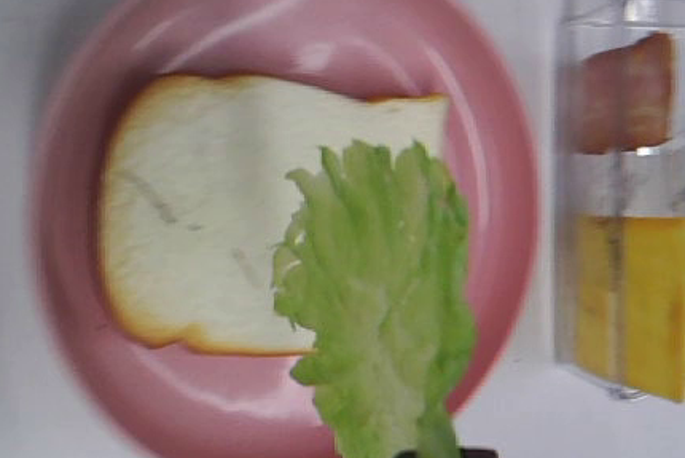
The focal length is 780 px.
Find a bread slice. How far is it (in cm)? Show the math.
Location: (196, 198)
Opposite edges: (251, 353), (281, 80)
Apparent size = sqrt((281 - 251)^2 + (353 - 80)^2) = 275 px
Actual size ≈ 10.1 cm
Depth = focal length * actual size / apparent size = 780 * 10.1 / 275 = 28.6 cm
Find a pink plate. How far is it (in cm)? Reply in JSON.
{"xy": [344, 23], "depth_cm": 31.2}
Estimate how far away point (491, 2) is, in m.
0.358
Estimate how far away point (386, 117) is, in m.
0.311
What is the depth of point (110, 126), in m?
0.271
